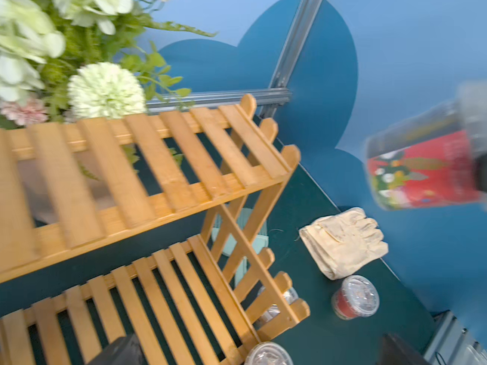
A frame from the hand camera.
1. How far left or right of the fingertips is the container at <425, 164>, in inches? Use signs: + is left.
-4
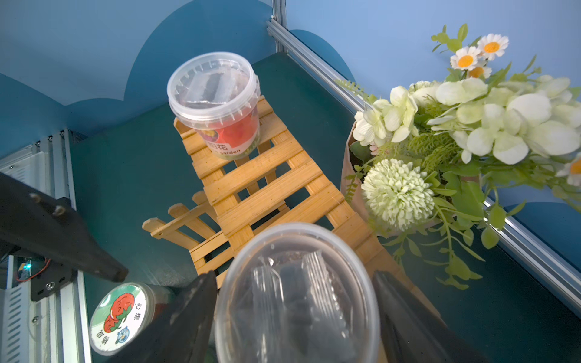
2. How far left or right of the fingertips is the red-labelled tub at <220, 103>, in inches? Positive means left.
+2
